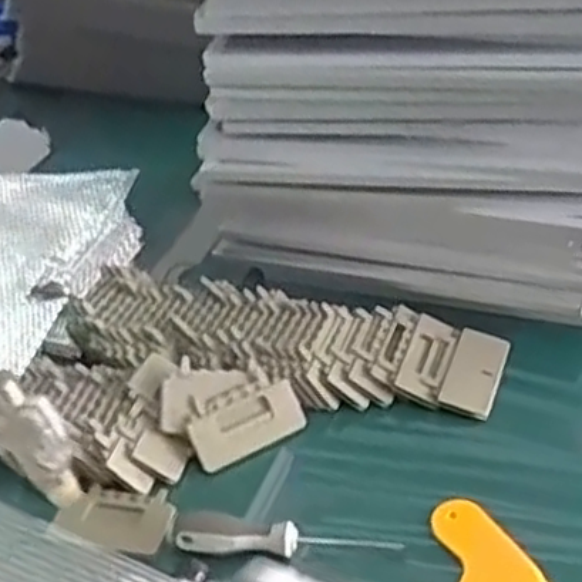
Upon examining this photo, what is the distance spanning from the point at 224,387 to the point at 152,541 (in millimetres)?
123

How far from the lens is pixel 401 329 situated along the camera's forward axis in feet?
2.499

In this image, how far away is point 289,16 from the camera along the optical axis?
665 millimetres

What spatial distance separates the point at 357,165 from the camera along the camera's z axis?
71.0 centimetres

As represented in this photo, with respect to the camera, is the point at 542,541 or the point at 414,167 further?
the point at 542,541

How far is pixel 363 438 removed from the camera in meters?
0.933

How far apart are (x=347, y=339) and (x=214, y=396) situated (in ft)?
0.385

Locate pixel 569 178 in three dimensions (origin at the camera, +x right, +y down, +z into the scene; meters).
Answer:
(0.201, -0.081, 0.662)

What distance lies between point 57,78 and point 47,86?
0.034 meters

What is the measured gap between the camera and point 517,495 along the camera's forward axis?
90.9 cm

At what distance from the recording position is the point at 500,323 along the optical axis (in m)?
0.783

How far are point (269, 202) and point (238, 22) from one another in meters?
0.155

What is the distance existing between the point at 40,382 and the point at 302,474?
0.345 metres

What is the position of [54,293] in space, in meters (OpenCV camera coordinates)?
(-0.194, 0.003, 0.791)

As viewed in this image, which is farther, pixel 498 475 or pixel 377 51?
pixel 498 475

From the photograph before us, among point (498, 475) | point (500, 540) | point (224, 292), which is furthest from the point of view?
point (498, 475)

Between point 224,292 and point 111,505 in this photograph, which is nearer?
point 111,505

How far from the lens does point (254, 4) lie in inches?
26.08

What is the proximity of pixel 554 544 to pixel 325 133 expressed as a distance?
1.689 ft

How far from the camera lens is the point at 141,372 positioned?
726 mm

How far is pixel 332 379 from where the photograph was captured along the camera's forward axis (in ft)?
2.370

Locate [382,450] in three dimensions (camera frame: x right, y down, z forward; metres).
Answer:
(0.092, 0.161, 0.932)

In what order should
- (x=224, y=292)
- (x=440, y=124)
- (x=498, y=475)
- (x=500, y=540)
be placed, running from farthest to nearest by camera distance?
(x=498, y=475), (x=224, y=292), (x=440, y=124), (x=500, y=540)
